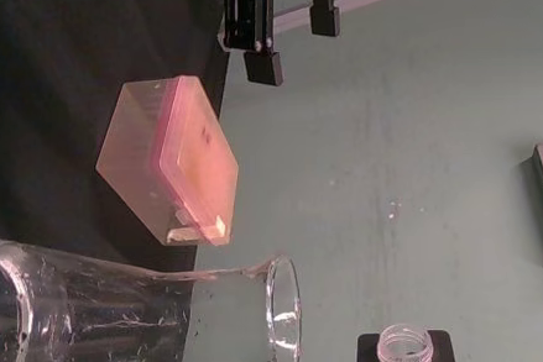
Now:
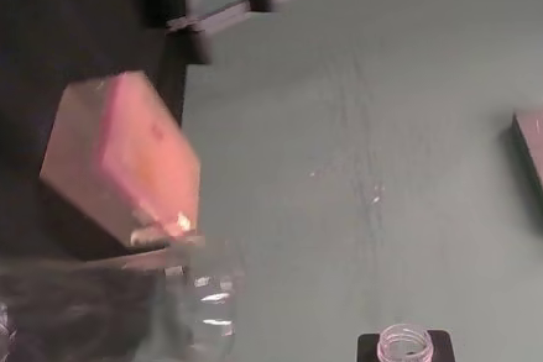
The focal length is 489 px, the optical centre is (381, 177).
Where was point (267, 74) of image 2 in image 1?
[295, 81]
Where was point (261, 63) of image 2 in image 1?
[290, 70]
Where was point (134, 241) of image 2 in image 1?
[170, 239]
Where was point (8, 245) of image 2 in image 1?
[61, 235]
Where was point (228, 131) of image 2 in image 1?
[251, 133]
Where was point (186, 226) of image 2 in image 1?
[221, 230]
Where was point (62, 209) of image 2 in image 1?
[110, 203]
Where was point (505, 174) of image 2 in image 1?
[522, 204]
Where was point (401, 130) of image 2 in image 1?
[422, 150]
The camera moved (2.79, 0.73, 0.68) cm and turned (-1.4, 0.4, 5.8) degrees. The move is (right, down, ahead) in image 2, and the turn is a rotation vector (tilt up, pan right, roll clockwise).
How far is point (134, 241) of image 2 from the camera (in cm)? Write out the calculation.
Same point in image 1: (170, 239)
Lens distortion: small
With the camera's turn undone = (170, 239) rotated by (1.4, -0.4, -5.8) degrees = (173, 248)
Shift in x = 173 − 134 = 39 px
Pixels from centre = 173 − 381 = -208 px
Depth = (focal length × move right − pixels from centre × move ahead) / shift = (489 × 2.79 − (-208) × 0.68) / 39 = (1364.31 − (-141.44)) / 39 = 1505.75 / 39 = 38.6 cm
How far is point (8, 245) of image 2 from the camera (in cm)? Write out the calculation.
Same point in image 1: (61, 235)
Lens distortion: too large to triangulate
Depth ≈ 27.7 cm
